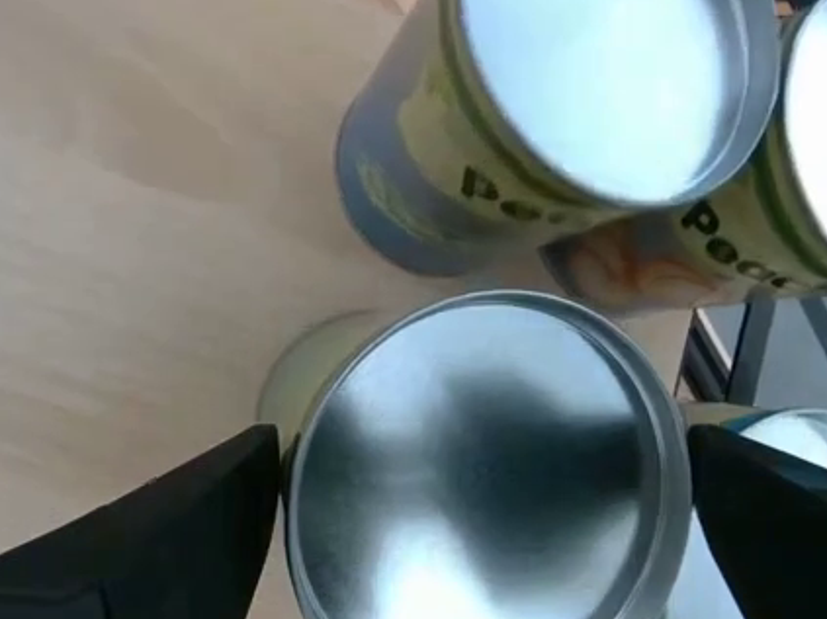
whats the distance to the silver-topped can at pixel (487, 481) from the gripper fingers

The fingertips are 1.2 centimetres from the silver-topped can at pixel (487, 481).

